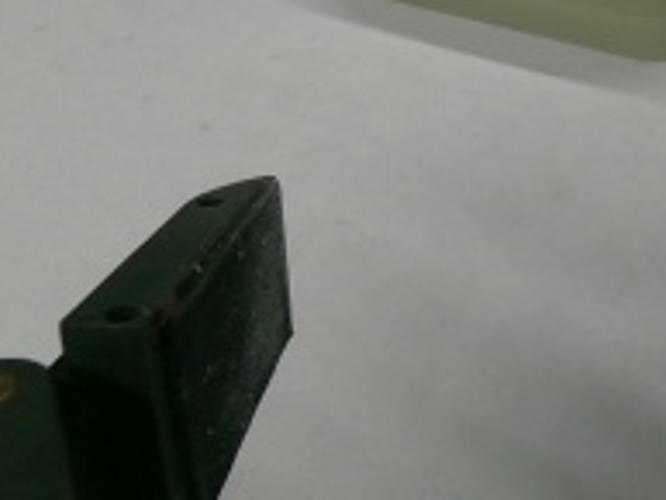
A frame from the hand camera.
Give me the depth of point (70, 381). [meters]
about 0.07 m
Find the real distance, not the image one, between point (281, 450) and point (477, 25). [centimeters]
about 11 cm
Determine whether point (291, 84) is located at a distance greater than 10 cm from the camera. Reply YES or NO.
YES
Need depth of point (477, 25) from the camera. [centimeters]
about 19 cm
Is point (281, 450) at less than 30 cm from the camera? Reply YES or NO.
YES
